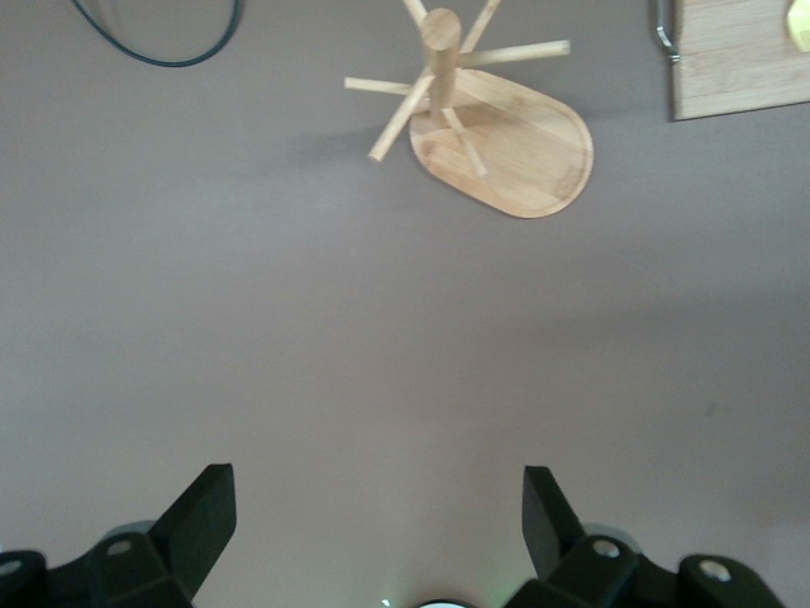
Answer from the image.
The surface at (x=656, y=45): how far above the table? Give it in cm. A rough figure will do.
0
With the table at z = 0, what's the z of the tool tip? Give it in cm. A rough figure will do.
47
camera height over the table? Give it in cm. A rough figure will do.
61
